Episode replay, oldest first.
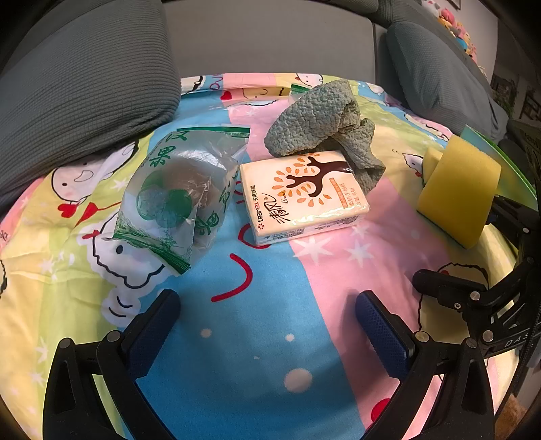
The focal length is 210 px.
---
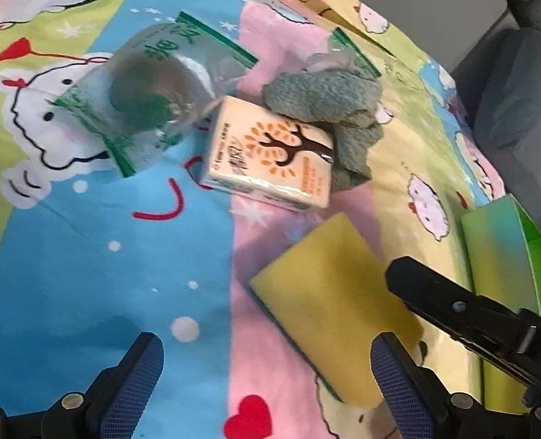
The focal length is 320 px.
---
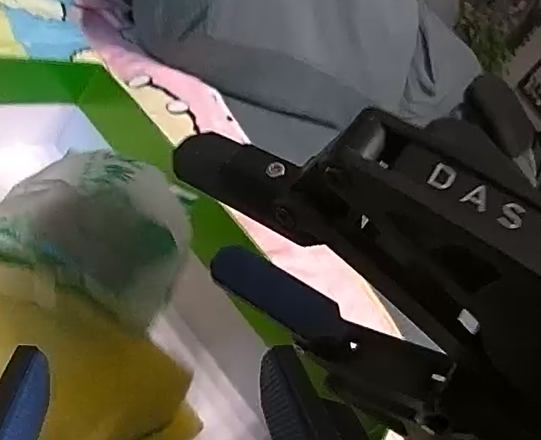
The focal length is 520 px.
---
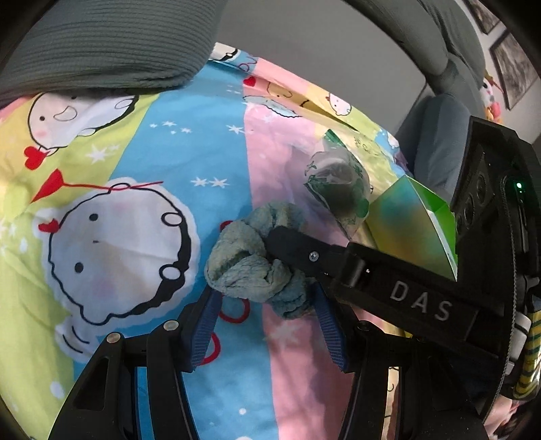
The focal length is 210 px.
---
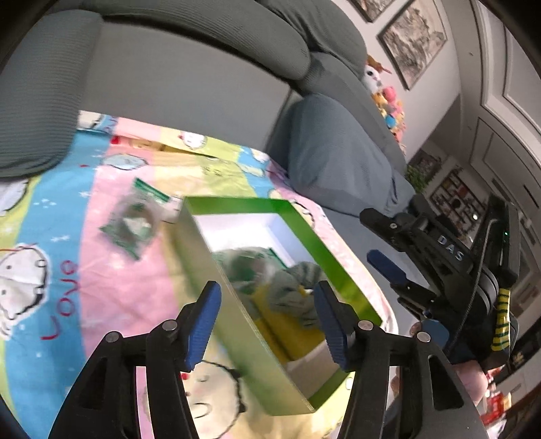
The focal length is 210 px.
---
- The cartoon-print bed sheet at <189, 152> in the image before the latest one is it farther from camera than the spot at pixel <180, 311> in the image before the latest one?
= yes
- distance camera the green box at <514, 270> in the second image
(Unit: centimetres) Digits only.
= 24.4
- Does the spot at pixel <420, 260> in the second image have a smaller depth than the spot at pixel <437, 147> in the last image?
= yes
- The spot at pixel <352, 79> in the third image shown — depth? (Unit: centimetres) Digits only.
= 82.6
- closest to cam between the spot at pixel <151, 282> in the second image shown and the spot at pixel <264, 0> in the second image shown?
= spot at pixel <151, 282> in the second image shown
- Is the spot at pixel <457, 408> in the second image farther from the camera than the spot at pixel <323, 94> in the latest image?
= no
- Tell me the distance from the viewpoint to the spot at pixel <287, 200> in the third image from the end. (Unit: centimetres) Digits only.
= 12.4
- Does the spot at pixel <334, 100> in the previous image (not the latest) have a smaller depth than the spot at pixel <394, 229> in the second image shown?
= no
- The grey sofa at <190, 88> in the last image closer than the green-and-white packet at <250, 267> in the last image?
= no
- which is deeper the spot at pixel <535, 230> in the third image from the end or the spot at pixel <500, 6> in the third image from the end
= spot at pixel <500, 6> in the third image from the end
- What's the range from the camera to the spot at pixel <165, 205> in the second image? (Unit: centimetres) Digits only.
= 15.9
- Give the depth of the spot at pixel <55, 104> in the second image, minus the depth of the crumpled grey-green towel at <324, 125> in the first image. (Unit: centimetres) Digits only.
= 2.4
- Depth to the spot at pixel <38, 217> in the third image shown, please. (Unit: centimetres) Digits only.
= 15.4
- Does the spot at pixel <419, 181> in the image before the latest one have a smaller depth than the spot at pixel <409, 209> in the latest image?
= yes
